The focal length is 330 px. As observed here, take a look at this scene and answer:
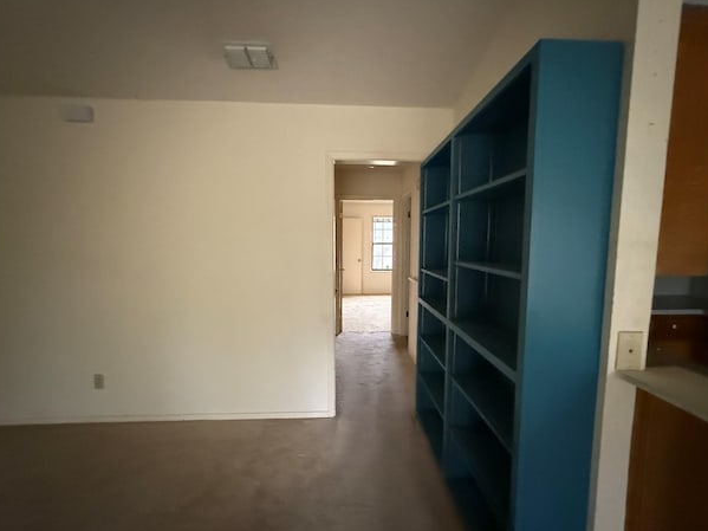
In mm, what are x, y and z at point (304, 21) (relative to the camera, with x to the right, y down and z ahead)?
(-259, -1285, 1761)

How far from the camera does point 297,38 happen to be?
6.23ft

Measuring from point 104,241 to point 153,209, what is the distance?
18.5 inches

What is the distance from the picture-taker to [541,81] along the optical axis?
1.02 meters

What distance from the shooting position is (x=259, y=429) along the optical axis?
8.69 ft

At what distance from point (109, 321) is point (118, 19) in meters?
2.14

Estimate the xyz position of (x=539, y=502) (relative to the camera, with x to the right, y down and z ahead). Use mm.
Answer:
(655, 833, 1126)

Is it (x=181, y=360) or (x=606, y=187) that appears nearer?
(x=606, y=187)

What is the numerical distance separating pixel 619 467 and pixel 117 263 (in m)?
3.36

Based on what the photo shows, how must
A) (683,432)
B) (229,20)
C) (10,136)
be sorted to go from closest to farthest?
(683,432), (229,20), (10,136)

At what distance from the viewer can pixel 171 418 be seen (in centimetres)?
280

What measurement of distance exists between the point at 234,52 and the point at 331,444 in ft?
8.82

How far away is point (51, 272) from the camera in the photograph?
273cm

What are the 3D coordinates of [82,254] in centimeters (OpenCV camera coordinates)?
(-219, -8, 273)

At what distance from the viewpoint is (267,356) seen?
2820 mm

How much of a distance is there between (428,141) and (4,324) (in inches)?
148

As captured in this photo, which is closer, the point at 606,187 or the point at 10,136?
the point at 606,187

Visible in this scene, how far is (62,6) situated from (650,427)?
311 centimetres

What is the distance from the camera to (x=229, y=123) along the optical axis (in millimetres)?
2691

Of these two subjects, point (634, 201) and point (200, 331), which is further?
point (200, 331)

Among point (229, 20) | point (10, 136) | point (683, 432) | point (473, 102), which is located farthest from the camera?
point (10, 136)

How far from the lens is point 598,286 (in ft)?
3.53

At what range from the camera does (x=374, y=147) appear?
2757 mm
